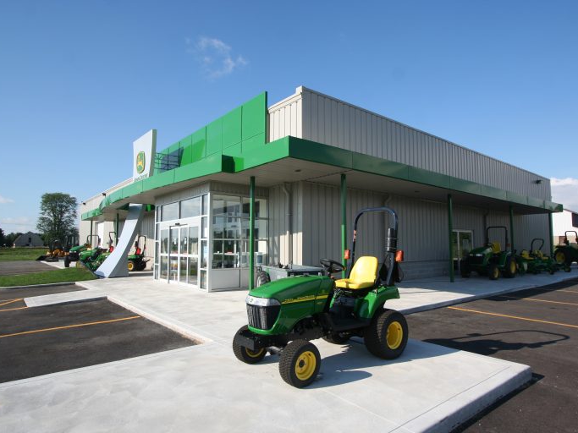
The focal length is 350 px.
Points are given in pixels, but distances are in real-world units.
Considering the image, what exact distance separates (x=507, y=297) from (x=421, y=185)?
4.04 m

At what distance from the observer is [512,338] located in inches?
212

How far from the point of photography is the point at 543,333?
568 centimetres

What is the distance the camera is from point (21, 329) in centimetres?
649

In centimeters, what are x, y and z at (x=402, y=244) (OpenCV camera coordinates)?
(423, 105, 1280)

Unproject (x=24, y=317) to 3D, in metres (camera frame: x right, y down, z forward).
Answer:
(-5.56, 2.13, 7.50)

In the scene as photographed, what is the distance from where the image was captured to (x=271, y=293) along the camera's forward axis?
3.63 metres

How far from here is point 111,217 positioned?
931 inches

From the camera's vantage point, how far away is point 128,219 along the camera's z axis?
16653 millimetres

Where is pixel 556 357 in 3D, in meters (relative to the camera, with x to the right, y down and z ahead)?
(3.58, 1.88, 4.54)

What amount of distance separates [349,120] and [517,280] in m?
9.18

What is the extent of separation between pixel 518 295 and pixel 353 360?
26.9 feet

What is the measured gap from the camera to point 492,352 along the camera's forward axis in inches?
187

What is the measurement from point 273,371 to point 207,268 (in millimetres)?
6716

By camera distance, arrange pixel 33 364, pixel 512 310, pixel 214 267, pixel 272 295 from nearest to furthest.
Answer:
pixel 272 295 < pixel 33 364 < pixel 512 310 < pixel 214 267

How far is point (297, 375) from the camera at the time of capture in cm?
340

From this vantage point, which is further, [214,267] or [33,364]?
[214,267]

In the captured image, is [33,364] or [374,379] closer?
[374,379]

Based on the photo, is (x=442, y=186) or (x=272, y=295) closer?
(x=272, y=295)

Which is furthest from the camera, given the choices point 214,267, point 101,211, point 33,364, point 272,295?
point 101,211

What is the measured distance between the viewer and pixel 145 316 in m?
7.27

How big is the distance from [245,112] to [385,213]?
6002 mm

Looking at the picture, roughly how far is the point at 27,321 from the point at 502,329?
904 centimetres
